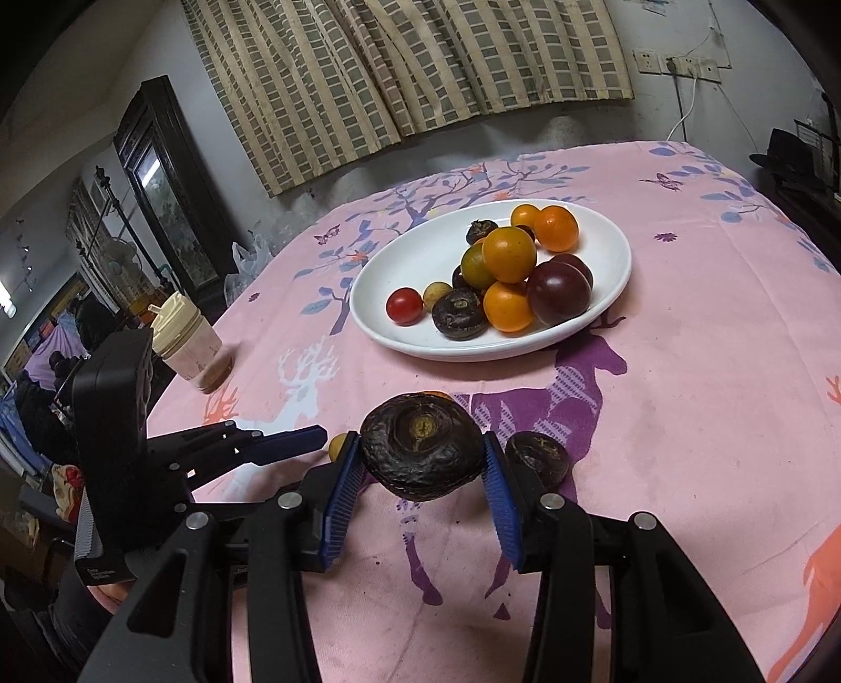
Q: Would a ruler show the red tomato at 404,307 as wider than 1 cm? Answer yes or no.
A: yes
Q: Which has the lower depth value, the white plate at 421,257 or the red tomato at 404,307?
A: red tomato
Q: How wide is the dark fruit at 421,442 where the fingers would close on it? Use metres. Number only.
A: 0.042
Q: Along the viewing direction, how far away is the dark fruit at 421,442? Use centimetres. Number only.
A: 11.1
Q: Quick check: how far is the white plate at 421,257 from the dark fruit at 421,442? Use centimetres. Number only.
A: 28.7
